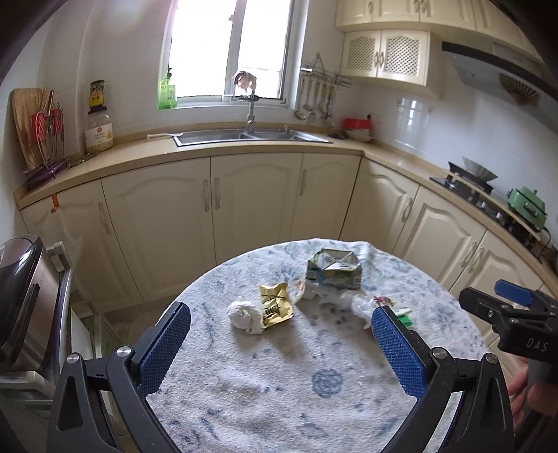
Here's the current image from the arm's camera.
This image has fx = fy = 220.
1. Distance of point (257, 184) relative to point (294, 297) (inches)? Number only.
29.5
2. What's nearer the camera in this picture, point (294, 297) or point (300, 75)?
point (294, 297)
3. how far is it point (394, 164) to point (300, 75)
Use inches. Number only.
39.0
